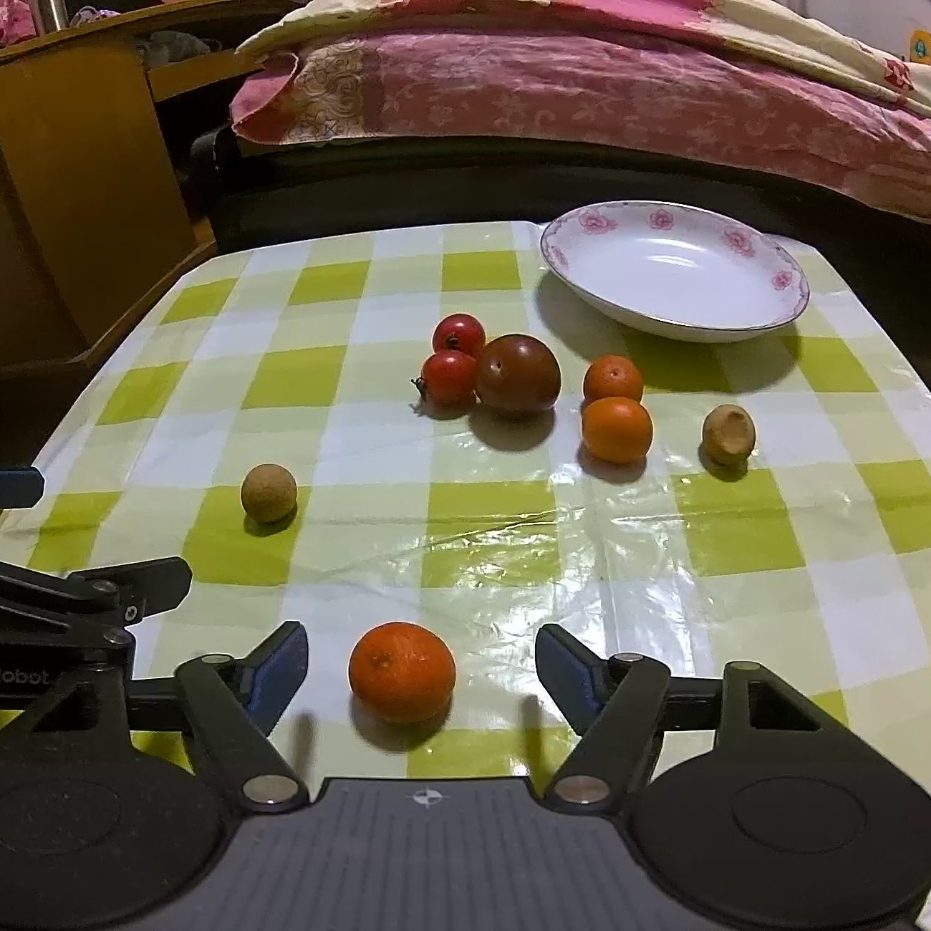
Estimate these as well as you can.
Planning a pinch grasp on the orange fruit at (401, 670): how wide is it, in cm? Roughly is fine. That'd be about 4 cm.
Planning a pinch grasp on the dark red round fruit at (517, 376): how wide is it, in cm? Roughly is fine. That'd be about 4 cm.
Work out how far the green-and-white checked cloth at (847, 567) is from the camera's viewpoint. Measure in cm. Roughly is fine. Depth: 18 cm.
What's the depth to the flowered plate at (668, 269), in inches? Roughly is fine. 13 in or so.
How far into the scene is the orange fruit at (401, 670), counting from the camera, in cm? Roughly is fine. 16 cm from the camera.
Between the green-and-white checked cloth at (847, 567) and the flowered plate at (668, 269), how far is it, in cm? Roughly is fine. Roughly 25 cm.
